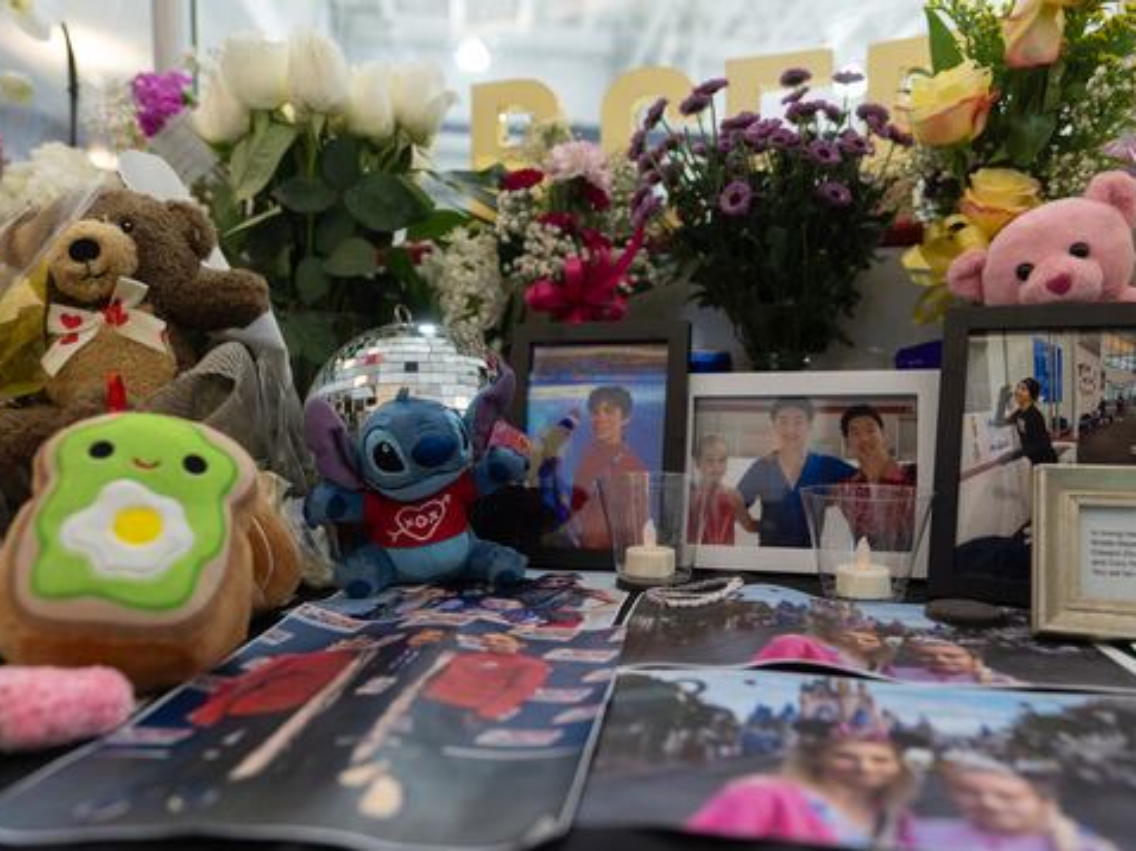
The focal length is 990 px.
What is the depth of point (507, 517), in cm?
100.4
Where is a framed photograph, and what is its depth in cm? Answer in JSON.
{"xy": [1049, 421], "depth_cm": 86.4}
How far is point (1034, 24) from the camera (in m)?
0.91
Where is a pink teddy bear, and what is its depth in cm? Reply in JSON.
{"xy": [1094, 274], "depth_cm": 86.7}
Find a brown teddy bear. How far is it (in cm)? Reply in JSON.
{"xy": [112, 314], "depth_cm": 91.4}
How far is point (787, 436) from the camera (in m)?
0.99
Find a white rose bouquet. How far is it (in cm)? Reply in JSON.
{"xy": [324, 181], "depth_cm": 114.5}
